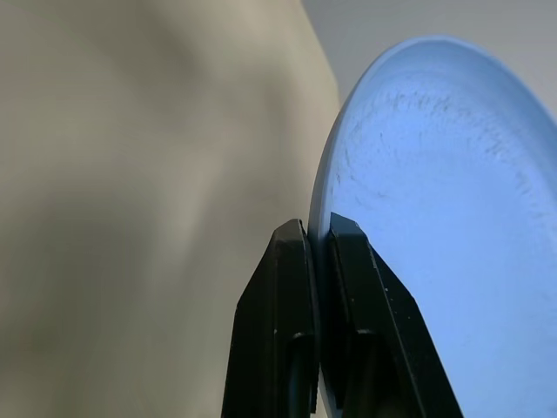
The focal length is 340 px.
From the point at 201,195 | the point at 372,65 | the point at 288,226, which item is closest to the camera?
the point at 288,226

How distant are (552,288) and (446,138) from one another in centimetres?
9.6

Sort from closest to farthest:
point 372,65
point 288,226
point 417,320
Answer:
1. point 417,320
2. point 288,226
3. point 372,65

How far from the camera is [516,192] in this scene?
177mm

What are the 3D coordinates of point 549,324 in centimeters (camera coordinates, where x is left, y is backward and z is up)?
(-13.1, -16.1, -5.5)

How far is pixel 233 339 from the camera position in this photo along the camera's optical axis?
0.061 m

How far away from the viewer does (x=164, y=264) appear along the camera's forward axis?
170mm

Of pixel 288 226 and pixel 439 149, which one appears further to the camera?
pixel 439 149

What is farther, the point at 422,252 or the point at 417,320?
the point at 422,252

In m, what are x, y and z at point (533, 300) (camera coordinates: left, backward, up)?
(-0.125, -0.163, -0.044)

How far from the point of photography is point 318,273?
76mm

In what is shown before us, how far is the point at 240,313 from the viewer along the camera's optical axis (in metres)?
0.065

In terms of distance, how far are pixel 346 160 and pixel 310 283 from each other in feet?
0.215

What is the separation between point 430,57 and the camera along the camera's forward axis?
140 millimetres

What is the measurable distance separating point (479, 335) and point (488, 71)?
0.392ft

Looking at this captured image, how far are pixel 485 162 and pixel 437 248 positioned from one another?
0.205 ft

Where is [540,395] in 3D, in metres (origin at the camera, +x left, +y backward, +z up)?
(-0.110, -0.140, -0.077)

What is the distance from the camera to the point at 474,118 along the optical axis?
0.166 metres

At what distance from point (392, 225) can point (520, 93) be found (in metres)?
0.106

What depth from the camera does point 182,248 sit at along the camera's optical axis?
0.186m

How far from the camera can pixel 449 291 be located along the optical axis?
0.136 m

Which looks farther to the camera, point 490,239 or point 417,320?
point 490,239

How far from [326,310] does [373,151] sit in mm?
79
